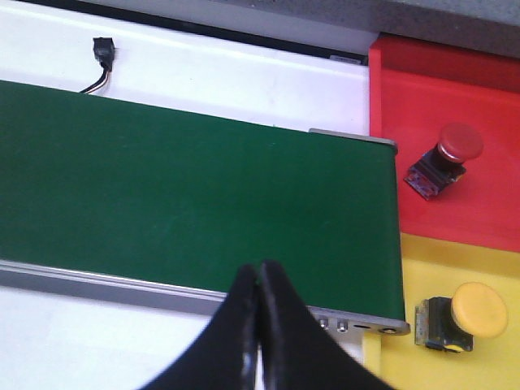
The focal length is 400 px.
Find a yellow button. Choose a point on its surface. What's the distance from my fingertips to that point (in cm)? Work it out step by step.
Where the fingertips would meet: at (267, 295), depth ≈ 11.7 cm
Yellow button: at (463, 315), depth ≈ 27.3 cm
Forward = object depth - fingertip depth = 27.3 - 11.7 = 15.6 cm
Right of the fingertips ≈ 13.6 cm
Down from the fingertips ≈ 5.6 cm
Distance = √(forward² + right² + down²) = √(15.6² + 13.6² + 5.6²) = 21.4 cm
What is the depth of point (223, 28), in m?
0.493
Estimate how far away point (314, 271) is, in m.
0.284
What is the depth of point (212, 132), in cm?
33.3
